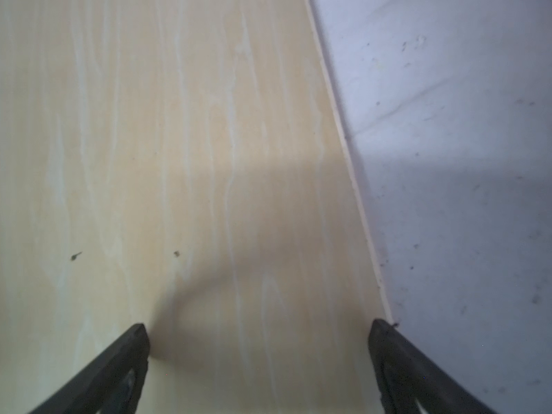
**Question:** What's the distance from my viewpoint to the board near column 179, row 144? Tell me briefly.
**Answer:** The depth is 10.5 centimetres.

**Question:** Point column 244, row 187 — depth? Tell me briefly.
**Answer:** I'd say 10.4 centimetres.

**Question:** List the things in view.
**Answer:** A light wooden board, a pale gray speckled surface, and two black gripper fingertips.

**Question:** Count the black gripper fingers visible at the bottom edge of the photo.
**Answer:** Two

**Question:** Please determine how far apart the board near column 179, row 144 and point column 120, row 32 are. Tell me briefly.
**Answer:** The distance is about 6.9 centimetres.

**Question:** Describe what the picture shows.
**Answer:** A wrist or gripper camera looks down at a light wood-grain panel lying on a scuffed, pale gray surface, with a shadow across both and dark gripper tips at the bottom.

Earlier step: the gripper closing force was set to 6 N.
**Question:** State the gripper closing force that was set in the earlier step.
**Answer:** 6 N

